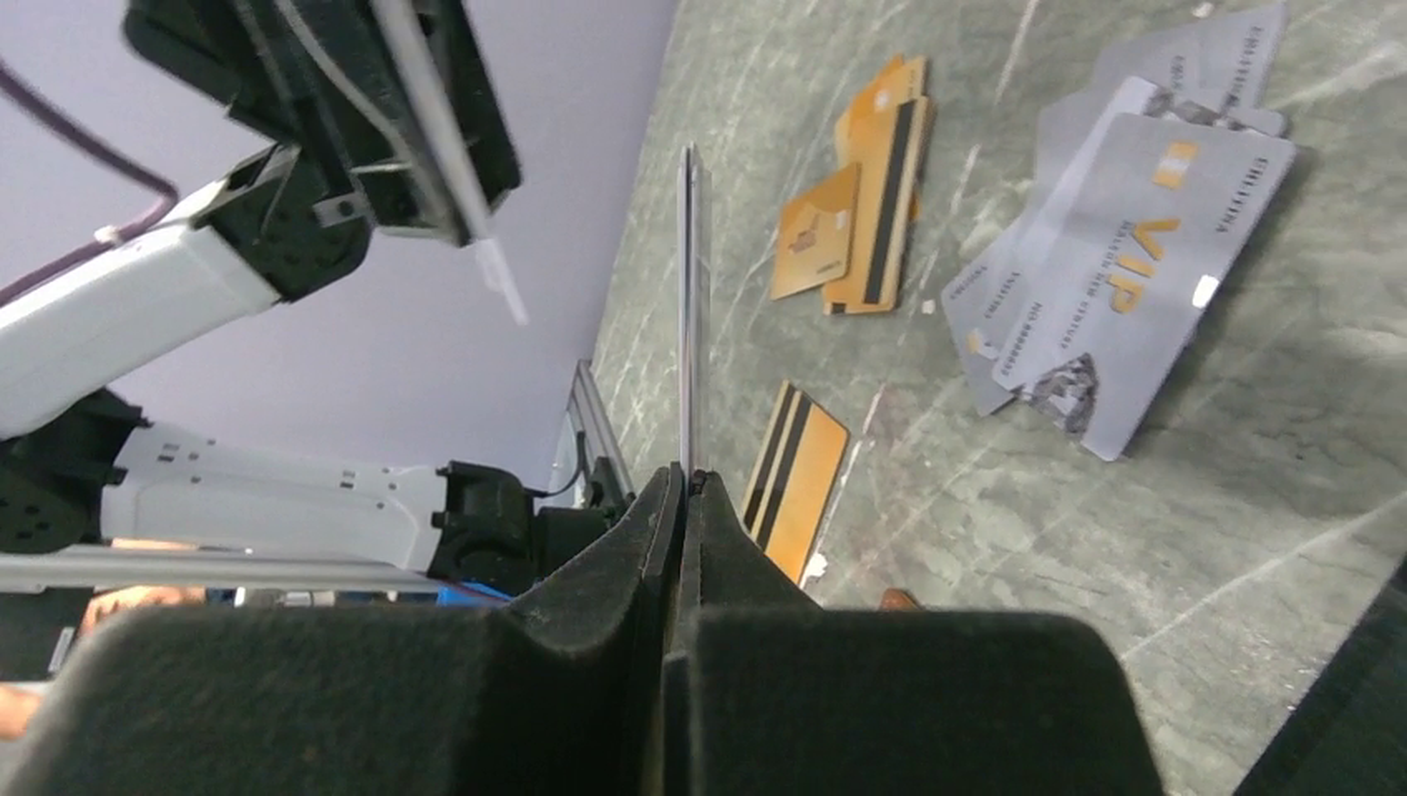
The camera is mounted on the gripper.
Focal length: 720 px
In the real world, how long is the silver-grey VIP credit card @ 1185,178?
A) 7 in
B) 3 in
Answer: B
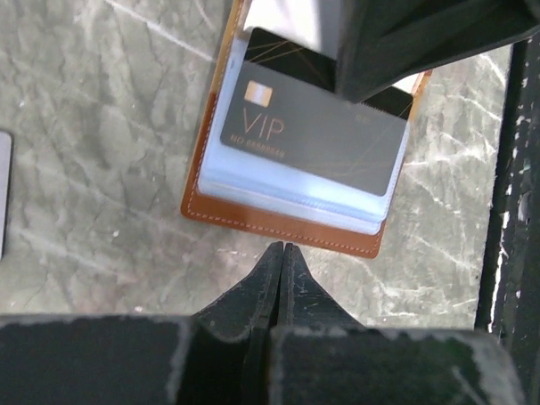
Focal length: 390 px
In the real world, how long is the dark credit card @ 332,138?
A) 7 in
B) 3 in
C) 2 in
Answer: B
